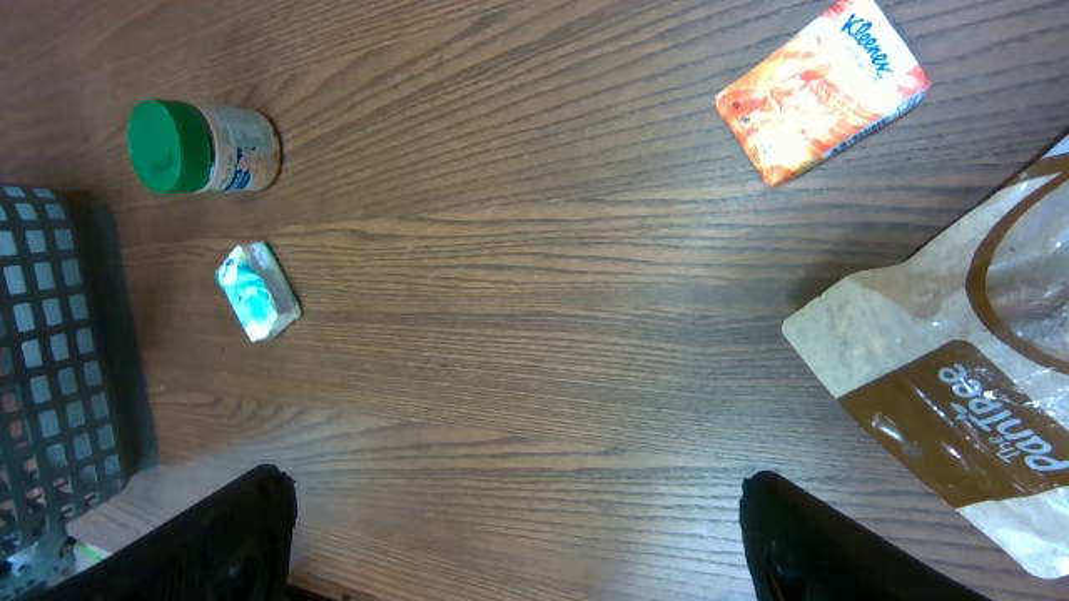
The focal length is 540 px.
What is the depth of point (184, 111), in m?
0.38
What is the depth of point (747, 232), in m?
0.29
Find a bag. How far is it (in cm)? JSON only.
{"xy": [967, 384], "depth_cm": 21.6}
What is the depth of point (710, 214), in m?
0.30
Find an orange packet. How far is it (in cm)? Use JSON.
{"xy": [820, 92], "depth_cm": 24.0}
